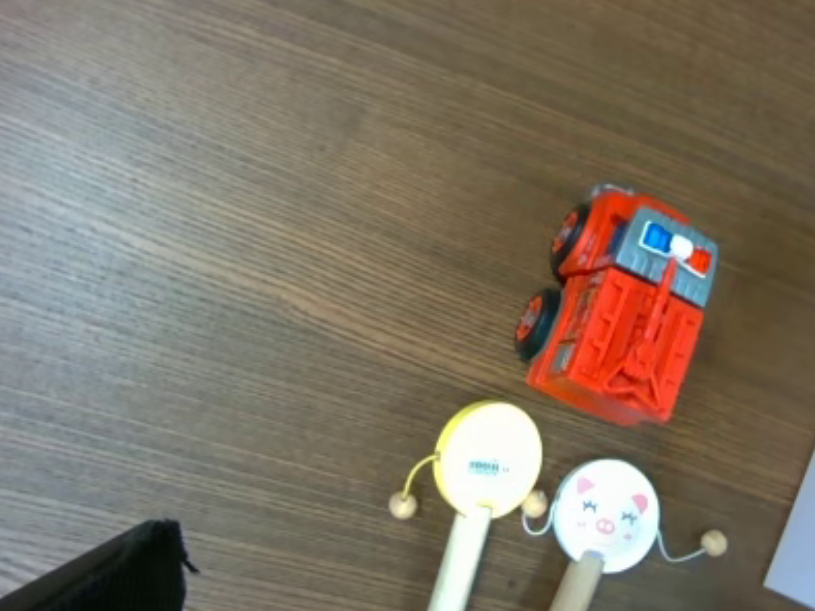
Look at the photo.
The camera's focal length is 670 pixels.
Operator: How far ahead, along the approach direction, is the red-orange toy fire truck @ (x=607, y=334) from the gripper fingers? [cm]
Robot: 14.7cm
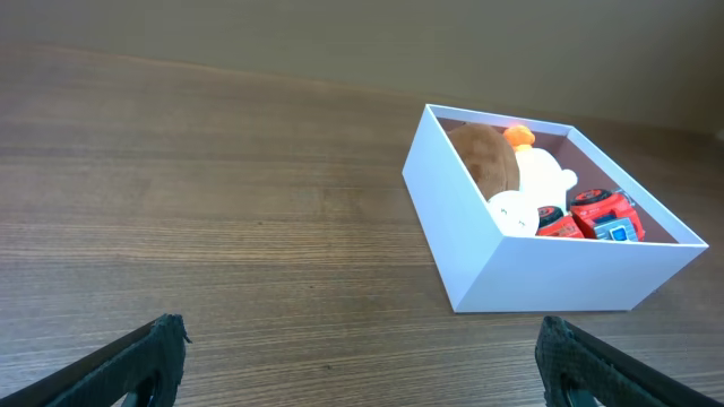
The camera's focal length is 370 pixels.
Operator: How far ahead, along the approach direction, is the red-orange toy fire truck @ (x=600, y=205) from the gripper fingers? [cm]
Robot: 21.1cm
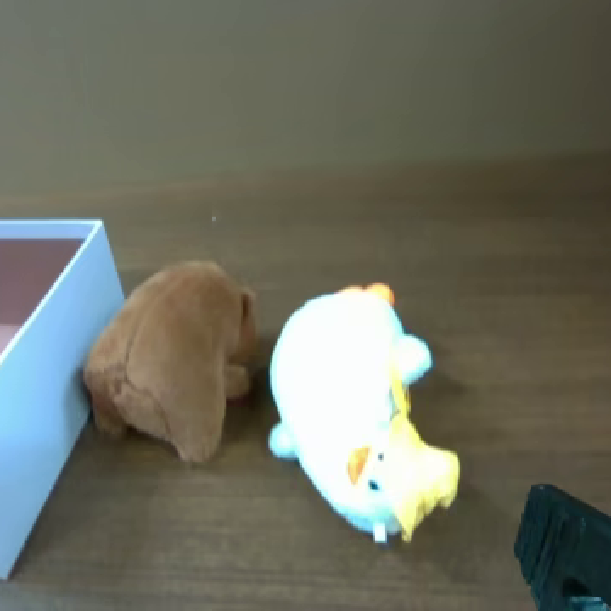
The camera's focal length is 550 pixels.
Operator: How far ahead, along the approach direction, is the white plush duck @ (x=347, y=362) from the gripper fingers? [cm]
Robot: 16.6cm
